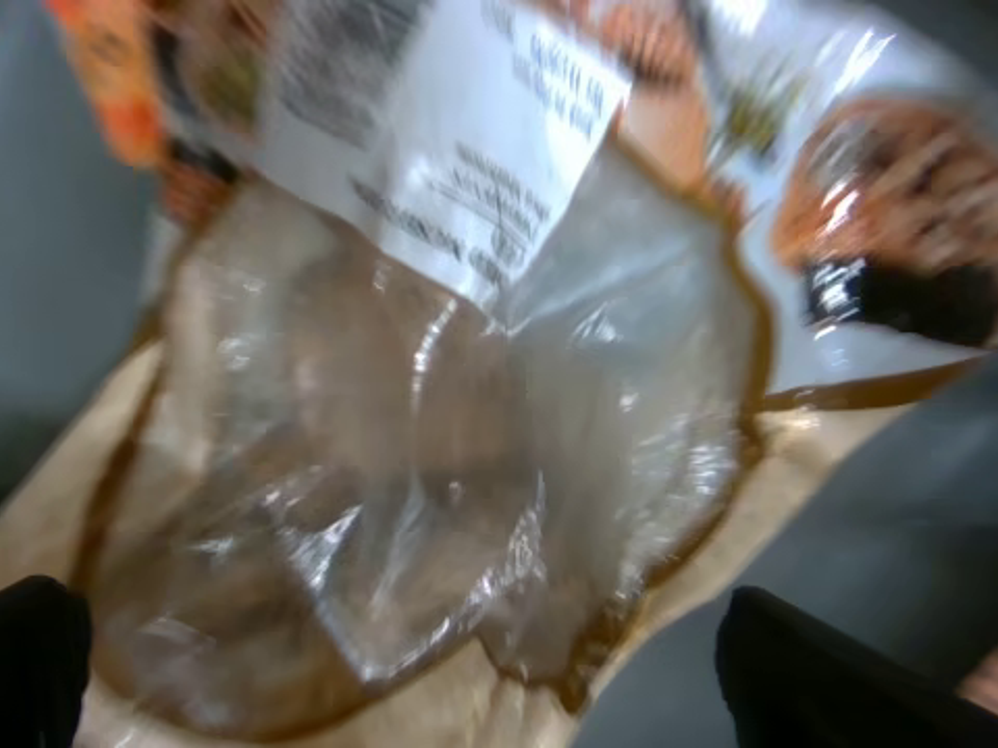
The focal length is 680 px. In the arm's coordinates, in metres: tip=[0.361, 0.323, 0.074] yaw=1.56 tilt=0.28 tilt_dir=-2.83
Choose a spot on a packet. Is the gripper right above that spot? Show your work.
Packet: pixel (421, 478)
Where the gripper would land: (418, 502)
Offset right in the image ~ 0.001 m
Offset up in the image ~ 0.005 m
Image right, in the arm's axes = (cos(yaw), sin(yaw)) = (cos(1.56), sin(1.56)) = (0.011, 1.000)
Image up, in the arm's axes = (-sin(yaw), cos(yaw)) = (-1.000, 0.011)
Move = offset right * image right + offset up * image up = 0.001 * (0.011, 1.000) + 0.005 * (-1.000, 0.011) = (-0.005, 0.001) m
New position = tip + move = (0.361, 0.323) + (-0.005, 0.001) = (0.356, 0.324) m
Length of the move = sqrt((-0.005)**2 + 0.001**2) = 0.005 m
Lined up (within 0.02 m)? 0.005 < 0.02, so yes
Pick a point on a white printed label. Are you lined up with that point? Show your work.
White printed label: pixel (441, 125)
Where the gripper would land: (418, 502)
Offset right in the image ~ 0.004 m
Offset up in the image ~ 0.072 m
Image right, in the arm's axes = (cos(yaw), sin(yaw)) = (cos(1.56), sin(1.56)) = (0.011, 1.000)
Image up, in the arm's axes = (-sin(yaw), cos(yaw)) = (-1.000, 0.011)
Move = offset right * image right + offset up * image up = 0.004 * (0.011, 1.000) + 0.072 * (-1.000, 0.011) = (-0.072, 0.005) m
New position = tip + move = (0.361, 0.323) + (-0.072, 0.005) = (0.289, 0.328) m
Length of the move = sqrt((-0.072)**2 + 0.005**2) = 0.072 m
Lined up (within 0.02 m)? 0.072 >= 0.02, so no
